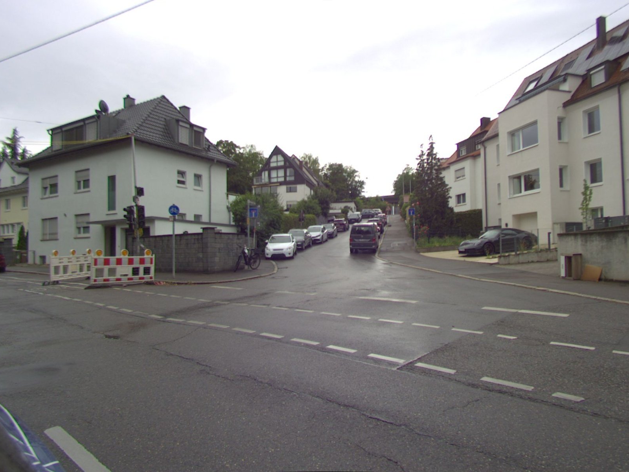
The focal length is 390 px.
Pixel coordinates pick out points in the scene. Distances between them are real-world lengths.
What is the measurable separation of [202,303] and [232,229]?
16.6 m

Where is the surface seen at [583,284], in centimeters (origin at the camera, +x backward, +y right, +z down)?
(-1095, 770, 135)

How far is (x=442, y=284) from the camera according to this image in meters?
12.2

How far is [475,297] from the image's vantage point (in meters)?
9.36

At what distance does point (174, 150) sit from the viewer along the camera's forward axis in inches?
1032

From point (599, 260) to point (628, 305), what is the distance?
4959mm

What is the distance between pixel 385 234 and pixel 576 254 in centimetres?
3100

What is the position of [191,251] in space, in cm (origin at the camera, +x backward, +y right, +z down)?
(-1745, -539, 66)

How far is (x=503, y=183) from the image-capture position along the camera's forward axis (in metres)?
27.7

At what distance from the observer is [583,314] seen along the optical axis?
6869 mm

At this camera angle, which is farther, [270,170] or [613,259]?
[270,170]

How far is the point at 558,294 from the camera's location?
935 cm

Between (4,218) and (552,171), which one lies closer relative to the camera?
(552,171)

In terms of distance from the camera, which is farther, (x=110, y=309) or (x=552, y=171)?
(x=552, y=171)

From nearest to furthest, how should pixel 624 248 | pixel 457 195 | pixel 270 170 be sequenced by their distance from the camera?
pixel 624 248 → pixel 457 195 → pixel 270 170

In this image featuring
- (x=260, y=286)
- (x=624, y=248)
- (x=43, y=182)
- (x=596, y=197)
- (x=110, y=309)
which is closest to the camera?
(x=110, y=309)

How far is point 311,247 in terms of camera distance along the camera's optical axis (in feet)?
108

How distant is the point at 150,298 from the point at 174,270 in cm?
731

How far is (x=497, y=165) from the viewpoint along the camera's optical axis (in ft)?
100

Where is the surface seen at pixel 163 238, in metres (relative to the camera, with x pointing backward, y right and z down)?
(-18.73, -7.09, 0.11)

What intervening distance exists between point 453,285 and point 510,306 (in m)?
3.97

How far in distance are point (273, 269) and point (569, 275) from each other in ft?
42.2

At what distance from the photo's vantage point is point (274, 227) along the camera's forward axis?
29.0 meters
